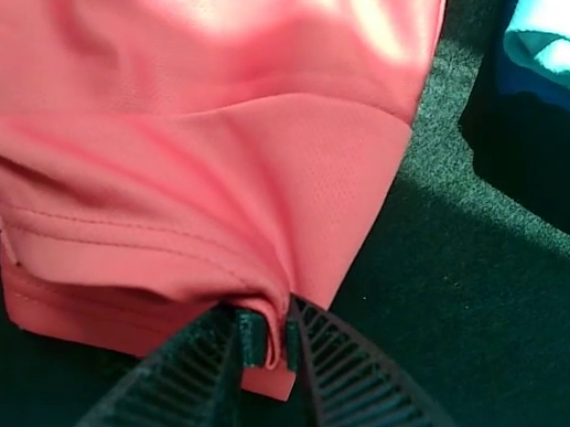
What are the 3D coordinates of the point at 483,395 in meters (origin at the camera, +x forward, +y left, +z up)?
(0.223, -0.089, -0.081)

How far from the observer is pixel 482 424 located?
0.732 ft

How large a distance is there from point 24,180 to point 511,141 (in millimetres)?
188

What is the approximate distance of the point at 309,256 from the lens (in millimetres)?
162

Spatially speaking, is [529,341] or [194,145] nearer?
[194,145]

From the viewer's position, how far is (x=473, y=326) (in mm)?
220

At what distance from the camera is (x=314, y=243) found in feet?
0.53

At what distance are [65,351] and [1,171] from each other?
88mm

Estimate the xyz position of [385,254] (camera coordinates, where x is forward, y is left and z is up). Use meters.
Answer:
(0.214, -0.043, -0.017)

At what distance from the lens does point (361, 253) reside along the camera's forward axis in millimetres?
212

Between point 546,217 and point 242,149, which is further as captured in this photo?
point 546,217

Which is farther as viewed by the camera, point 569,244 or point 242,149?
point 569,244

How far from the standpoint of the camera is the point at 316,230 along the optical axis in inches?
6.37

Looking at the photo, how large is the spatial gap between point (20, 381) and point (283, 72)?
0.512ft

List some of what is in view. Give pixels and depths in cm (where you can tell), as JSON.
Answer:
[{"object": "red shirt", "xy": [196, 156]}, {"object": "folded red hem", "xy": [271, 319], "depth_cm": 12.7}]

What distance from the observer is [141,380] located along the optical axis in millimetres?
96

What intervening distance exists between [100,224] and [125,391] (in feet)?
0.19

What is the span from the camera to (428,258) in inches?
8.50
